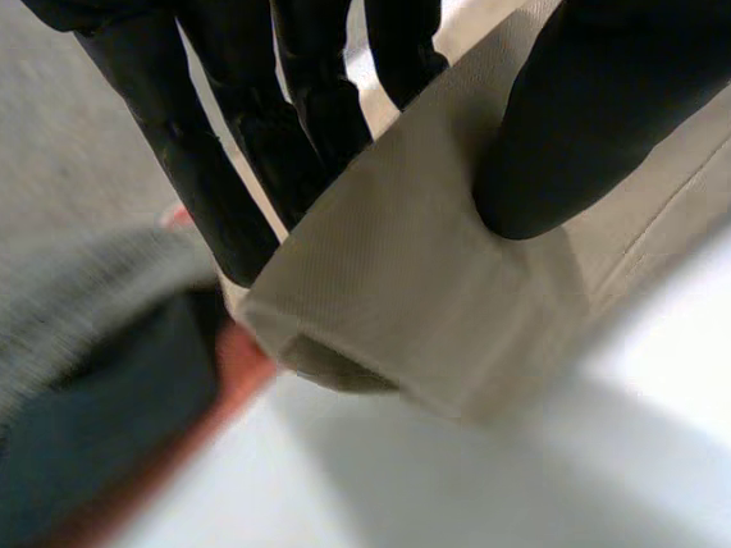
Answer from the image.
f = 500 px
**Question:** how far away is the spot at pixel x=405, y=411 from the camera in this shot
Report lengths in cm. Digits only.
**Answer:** 19.1

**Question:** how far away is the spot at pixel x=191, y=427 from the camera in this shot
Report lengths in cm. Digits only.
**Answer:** 24.2

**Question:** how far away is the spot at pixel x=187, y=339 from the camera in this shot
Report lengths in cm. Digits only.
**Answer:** 24.2

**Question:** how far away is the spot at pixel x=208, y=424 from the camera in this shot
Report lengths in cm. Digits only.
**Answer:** 23.9

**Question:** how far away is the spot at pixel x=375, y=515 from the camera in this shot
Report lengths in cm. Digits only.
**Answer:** 16.8

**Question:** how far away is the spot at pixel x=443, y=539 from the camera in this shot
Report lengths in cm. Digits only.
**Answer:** 15.2

